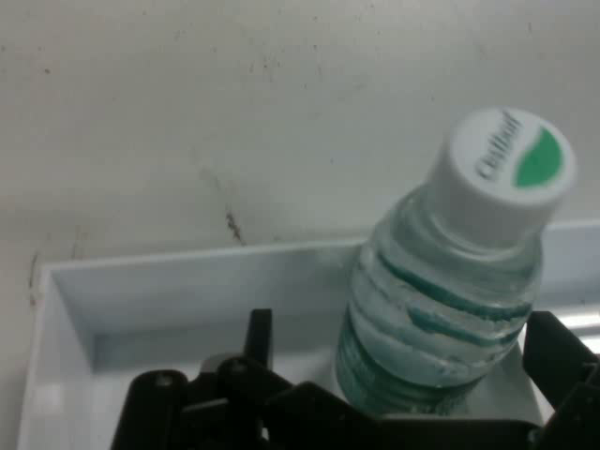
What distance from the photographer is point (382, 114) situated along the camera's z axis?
41.0 cm

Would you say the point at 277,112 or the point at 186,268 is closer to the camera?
the point at 186,268

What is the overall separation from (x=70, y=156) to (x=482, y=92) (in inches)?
11.67

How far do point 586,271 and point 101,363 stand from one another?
0.866ft

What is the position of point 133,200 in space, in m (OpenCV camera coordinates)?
(-0.106, -0.015, 0.361)

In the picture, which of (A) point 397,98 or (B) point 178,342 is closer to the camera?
(B) point 178,342

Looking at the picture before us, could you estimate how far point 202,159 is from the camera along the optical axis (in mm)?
381

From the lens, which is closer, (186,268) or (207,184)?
(186,268)

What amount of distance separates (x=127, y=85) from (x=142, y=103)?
21mm

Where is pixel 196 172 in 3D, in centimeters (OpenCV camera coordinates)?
(-6.9, -3.4, 37.5)

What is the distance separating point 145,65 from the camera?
0.429 m

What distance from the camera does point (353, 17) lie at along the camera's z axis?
0.469m

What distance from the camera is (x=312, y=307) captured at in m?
0.314

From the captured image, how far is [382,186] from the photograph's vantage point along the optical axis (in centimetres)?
37.5

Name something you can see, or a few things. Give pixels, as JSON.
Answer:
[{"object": "water bottle", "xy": [449, 281]}]

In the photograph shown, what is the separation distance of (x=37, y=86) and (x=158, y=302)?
220mm

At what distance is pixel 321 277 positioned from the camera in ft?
0.941

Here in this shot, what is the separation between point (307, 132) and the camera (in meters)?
0.398
